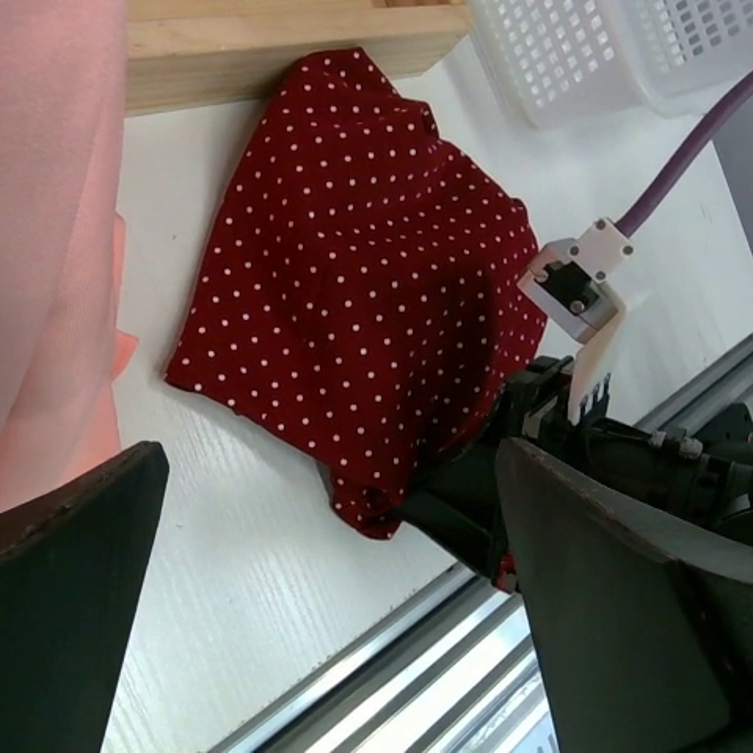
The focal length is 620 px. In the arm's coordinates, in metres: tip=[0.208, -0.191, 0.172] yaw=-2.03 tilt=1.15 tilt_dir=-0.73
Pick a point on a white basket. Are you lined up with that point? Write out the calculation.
White basket: at (573, 58)
Spot straight below the gripper: (149, 471)
Error right in the image ≈ 0.250 m
Error up in the image ≈ 0.274 m
Image right, in the arm's axes = (cos(yaw), sin(yaw)) = (cos(-2.03), sin(-2.03)) = (-0.443, -0.896)
Image up, in the arm's axes = (-sin(yaw), cos(yaw)) = (0.896, -0.443)
Move = error right * image right + error up * image up = 0.250 * (-0.443, -0.896) + 0.274 * (0.896, -0.443) = (0.135, -0.345) m
Goal = tip + move = (0.208, -0.191) + (0.135, -0.345) = (0.343, -0.536) m
Length of the move = sqrt(0.135^2 + (-0.345)^2) = 0.370 m
Lined up (within 0.02 m)? 0.370 >= 0.02, so no
